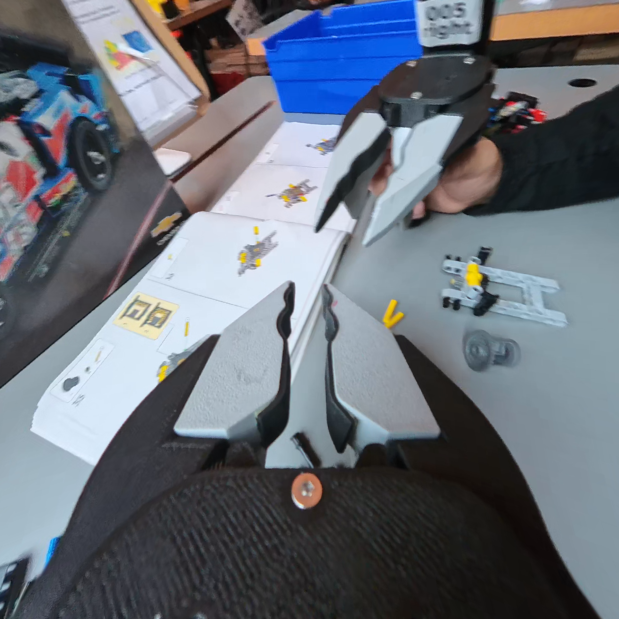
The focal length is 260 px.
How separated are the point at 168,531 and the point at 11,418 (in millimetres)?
286

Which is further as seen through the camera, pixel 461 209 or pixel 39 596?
pixel 461 209

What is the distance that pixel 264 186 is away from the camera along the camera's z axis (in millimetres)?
359

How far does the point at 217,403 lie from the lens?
0.231 ft

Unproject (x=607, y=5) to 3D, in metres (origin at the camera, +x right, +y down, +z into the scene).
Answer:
(0.440, -0.449, 0.384)

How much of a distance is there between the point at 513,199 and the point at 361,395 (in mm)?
289

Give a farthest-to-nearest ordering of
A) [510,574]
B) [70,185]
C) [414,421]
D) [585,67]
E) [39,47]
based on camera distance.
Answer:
[585,67] > [70,185] > [39,47] > [414,421] > [510,574]

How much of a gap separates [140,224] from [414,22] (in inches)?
23.22

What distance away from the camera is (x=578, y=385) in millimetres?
171

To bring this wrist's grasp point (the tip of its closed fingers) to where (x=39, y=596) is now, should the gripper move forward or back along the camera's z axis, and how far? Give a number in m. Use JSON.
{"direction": "back", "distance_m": 0.111}

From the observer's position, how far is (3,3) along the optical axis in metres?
0.17

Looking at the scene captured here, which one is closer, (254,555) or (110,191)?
(254,555)

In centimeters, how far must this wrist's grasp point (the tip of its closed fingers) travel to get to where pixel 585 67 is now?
65.4

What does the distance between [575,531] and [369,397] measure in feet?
0.53

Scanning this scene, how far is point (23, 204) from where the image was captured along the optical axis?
20.8cm

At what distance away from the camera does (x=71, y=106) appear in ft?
0.68

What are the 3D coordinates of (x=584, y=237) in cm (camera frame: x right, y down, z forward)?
(25.1, -6.6, 23.7)

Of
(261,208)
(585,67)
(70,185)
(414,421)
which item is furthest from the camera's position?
(585,67)

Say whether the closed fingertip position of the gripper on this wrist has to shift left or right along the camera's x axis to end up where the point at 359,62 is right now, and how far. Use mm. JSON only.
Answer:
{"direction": "right", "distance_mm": 75}

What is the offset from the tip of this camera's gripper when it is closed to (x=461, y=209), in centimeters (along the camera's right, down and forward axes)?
(15.6, -8.7, 11.3)

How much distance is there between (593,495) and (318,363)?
17.0 cm

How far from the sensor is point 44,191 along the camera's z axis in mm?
215

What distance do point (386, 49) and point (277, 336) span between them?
47.3 cm

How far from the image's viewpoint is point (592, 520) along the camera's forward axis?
0.14 meters

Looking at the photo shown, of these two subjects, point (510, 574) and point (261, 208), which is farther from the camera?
point (261, 208)

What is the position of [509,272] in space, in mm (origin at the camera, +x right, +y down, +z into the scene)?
(166, -31, 215)

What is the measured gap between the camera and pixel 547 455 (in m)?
0.15
